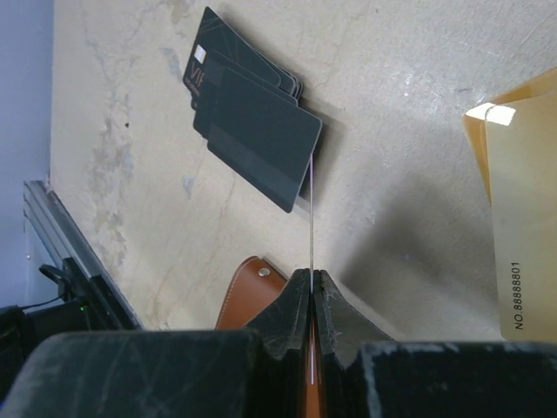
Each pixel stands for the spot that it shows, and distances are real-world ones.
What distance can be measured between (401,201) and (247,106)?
105mm

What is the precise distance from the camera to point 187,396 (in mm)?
31

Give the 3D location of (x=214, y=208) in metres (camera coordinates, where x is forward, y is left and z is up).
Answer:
(0.282, 0.046, 0.000)

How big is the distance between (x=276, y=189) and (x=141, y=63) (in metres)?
0.207

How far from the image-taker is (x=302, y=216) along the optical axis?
218 millimetres

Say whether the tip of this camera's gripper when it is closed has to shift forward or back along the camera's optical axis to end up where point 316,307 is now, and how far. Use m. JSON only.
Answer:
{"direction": "back", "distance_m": 0.047}

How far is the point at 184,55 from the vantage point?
0.287 m

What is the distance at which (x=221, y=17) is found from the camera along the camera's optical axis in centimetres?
25.1

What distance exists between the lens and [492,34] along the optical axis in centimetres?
13.5

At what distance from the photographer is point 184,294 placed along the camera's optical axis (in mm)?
330

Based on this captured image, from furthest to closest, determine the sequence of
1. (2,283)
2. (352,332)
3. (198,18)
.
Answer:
(2,283) > (198,18) > (352,332)

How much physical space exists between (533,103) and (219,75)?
17.7cm

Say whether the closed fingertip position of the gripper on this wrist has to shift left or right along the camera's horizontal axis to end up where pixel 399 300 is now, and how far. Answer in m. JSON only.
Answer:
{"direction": "right", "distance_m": 0.045}

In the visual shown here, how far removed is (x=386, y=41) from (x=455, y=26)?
0.031 m

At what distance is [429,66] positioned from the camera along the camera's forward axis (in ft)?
0.505

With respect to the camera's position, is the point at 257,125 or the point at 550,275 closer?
the point at 550,275

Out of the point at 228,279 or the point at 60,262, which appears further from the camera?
the point at 60,262

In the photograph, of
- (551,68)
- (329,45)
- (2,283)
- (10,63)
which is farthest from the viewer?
(2,283)

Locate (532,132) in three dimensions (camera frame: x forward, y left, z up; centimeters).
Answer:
(11.7, -8.4, 2.5)

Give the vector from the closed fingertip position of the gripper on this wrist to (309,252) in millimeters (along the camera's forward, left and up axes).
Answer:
(70, -4, 3)

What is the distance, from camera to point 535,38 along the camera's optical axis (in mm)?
124

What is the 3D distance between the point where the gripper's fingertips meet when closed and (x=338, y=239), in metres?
0.057

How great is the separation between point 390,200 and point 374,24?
81 mm

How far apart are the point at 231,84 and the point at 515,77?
15.4 centimetres

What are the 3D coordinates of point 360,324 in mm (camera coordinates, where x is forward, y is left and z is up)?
(86, -19, -27)

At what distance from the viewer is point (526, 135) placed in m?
0.119

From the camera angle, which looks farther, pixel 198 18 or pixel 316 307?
pixel 198 18
